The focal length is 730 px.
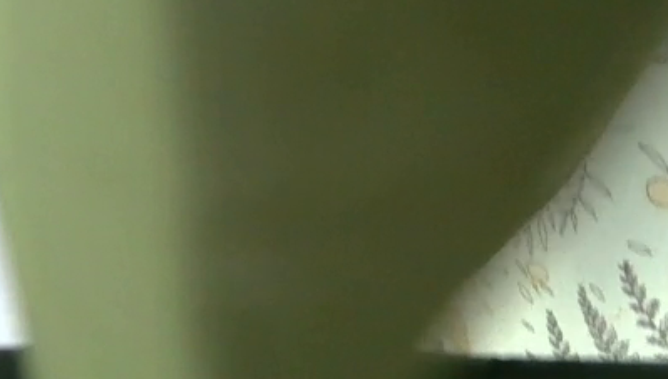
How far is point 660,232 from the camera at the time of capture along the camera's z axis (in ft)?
0.687

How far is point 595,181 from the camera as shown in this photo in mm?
222

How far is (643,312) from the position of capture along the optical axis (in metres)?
0.222

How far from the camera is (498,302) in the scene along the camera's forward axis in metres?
0.271

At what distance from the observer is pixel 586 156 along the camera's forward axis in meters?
0.219

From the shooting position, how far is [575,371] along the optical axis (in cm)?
3.5

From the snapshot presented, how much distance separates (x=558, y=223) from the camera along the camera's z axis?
0.237m
